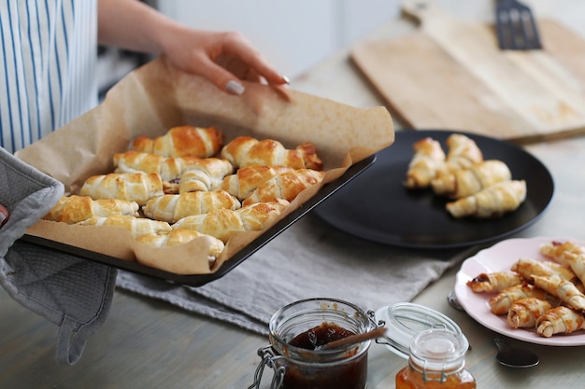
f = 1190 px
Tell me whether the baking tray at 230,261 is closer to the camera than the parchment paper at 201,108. yes
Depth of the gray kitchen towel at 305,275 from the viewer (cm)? about 142.2 cm
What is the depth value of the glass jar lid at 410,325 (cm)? about 124.9 cm
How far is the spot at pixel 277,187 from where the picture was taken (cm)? about 132.0 cm
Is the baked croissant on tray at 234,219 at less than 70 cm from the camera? no
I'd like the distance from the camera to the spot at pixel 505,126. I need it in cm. about 178.7 cm
